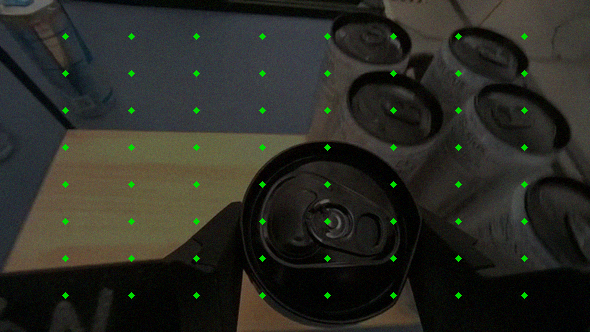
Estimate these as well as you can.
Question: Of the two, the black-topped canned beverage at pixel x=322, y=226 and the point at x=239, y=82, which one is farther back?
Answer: the point at x=239, y=82

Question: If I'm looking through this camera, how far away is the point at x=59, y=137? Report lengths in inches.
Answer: 13.9 inches

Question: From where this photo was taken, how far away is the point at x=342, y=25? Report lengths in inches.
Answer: 8.0 inches

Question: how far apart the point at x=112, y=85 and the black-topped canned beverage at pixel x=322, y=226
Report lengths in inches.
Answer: 16.8 inches

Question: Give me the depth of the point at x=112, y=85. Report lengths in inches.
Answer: 16.0 inches

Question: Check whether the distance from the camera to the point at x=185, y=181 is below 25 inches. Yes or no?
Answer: yes

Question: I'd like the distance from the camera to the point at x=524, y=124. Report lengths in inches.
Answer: 6.7 inches

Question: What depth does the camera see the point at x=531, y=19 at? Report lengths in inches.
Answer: 91.4 inches

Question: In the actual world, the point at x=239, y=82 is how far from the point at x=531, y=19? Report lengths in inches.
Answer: 113.6 inches

